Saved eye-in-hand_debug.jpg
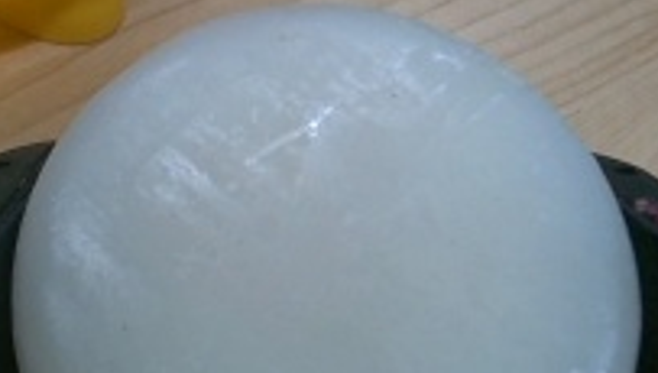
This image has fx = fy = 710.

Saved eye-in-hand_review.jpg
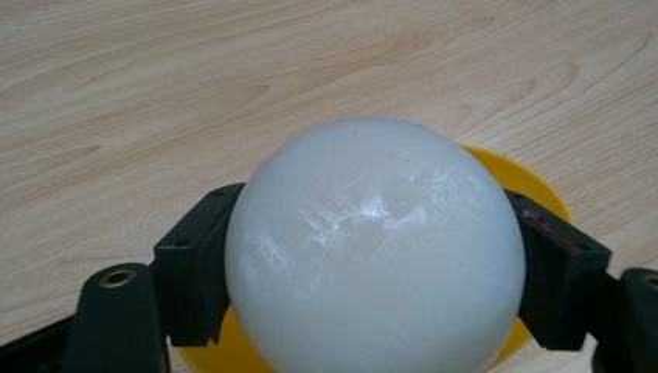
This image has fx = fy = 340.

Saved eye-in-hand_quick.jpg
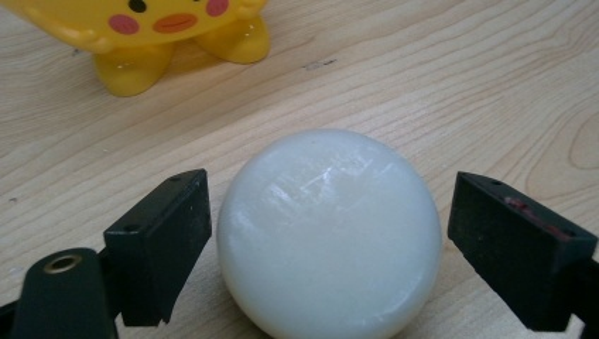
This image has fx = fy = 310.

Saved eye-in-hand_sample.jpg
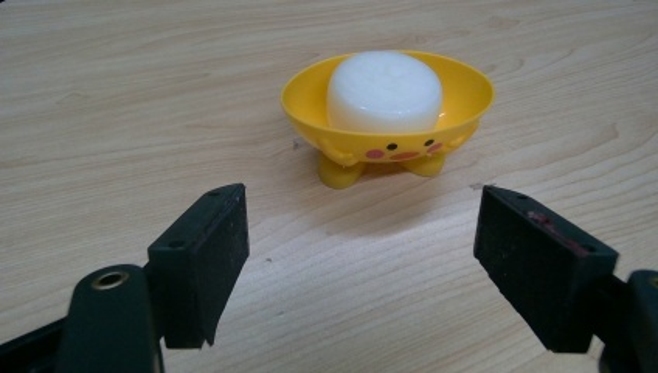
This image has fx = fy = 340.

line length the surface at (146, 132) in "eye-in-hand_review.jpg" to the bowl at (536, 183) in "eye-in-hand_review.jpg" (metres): 0.19
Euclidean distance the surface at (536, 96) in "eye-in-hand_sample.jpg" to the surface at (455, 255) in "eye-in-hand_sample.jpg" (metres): 0.18
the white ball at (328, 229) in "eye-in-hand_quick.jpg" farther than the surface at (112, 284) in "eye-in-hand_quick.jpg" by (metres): 0.02
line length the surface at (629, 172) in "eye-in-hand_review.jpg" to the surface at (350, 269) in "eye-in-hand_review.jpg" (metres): 0.20
